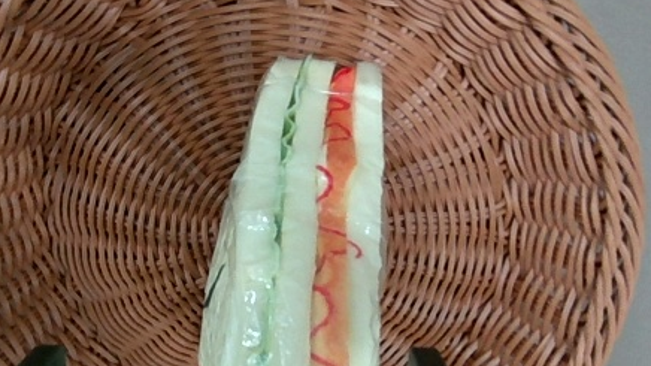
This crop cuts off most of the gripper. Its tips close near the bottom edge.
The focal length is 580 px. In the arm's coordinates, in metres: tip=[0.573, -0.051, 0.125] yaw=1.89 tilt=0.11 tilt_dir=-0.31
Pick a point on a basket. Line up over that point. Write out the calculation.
Basket: at (82, 114)
Going straight down, the gripper lands at: (244, 344)
Offset right in the image ≈ -0.086 m
Offset up in the image ≈ 0.052 m
Image right, in the arm's axes = (cos(yaw), sin(yaw)) = (cos(1.89), sin(1.89)) = (-0.314, 0.949)
Image up, in the arm's axes = (-sin(yaw), cos(yaw)) = (-0.949, -0.314)
Move = offset right × image right + offset up × image up = -0.086 × (-0.314, 0.949) + 0.052 × (-0.949, -0.314) = (-0.022, -0.098) m
Target = tip + move = (0.573, -0.051) + (-0.022, -0.098) = (0.551, -0.149) m
Distance to move = √((-0.022)² + (-0.098)²) = 0.100 m
Already lined up (within 0.02 m)? 0.100 ≥ 0.02, so no
